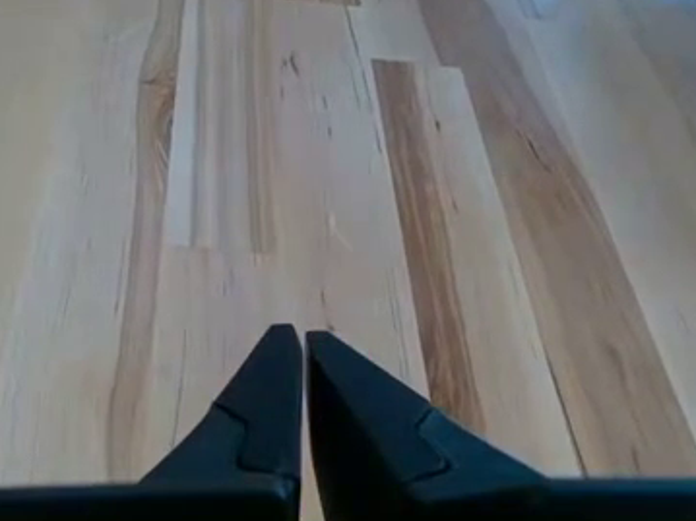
Operator: please estimate depth for pixel 270,461
Answer in centimeters.
Robot: 6.1 cm.
Operator: please estimate depth for pixel 175,225
Answer in centimeters.
Robot: 21.7 cm.
Operator: please estimate depth for pixel 565,403
Answer in centimeters.
Robot: 21.8 cm.
Operator: please estimate depth for pixel 49,6
Answer in centimeters.
Robot: 26.5 cm.
Operator: please estimate depth for pixel 2,237
Answer in centimeters.
Robot: 19.7 cm.
